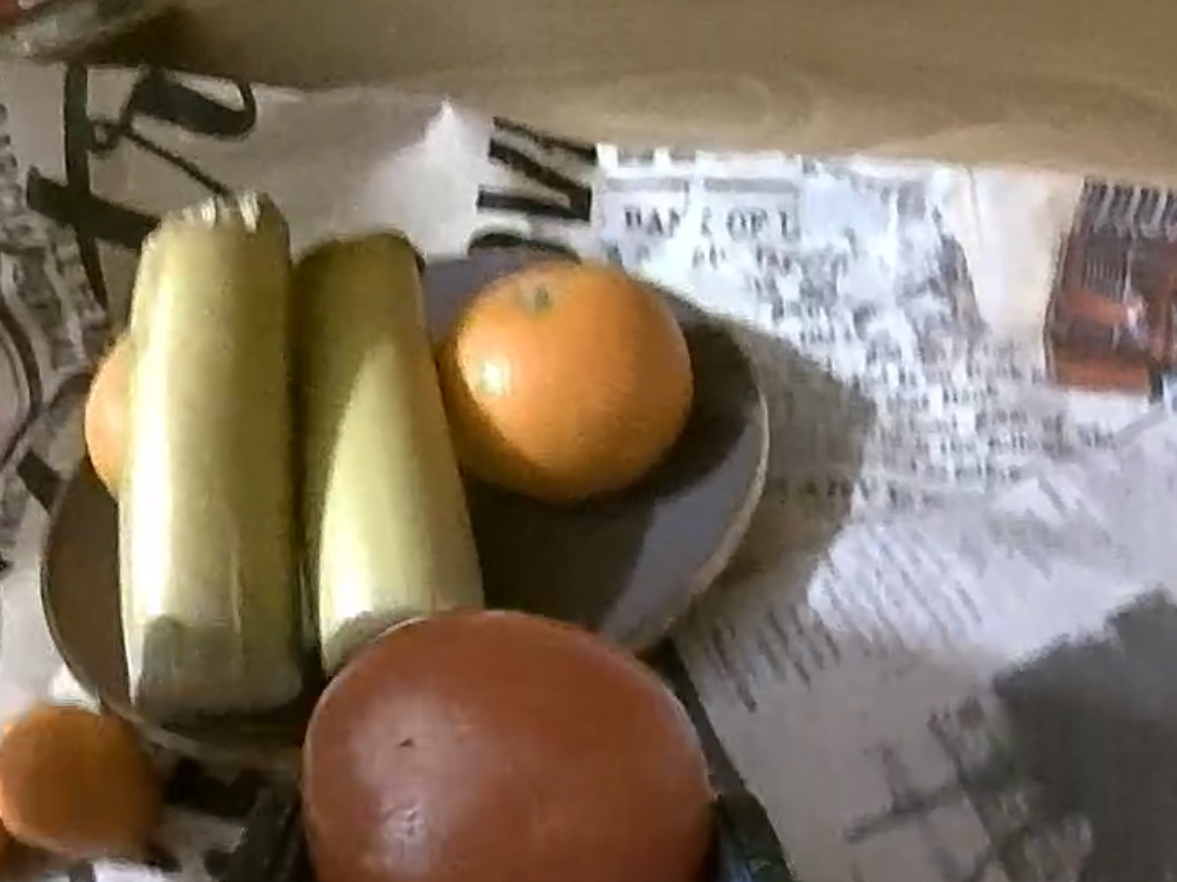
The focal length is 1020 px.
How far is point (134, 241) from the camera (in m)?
0.32
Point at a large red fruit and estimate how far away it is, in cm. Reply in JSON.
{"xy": [507, 795], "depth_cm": 9.4}
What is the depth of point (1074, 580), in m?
0.21
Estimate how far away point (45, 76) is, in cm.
28.1
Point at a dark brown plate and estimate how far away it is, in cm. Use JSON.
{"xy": [616, 565], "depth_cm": 23.2}
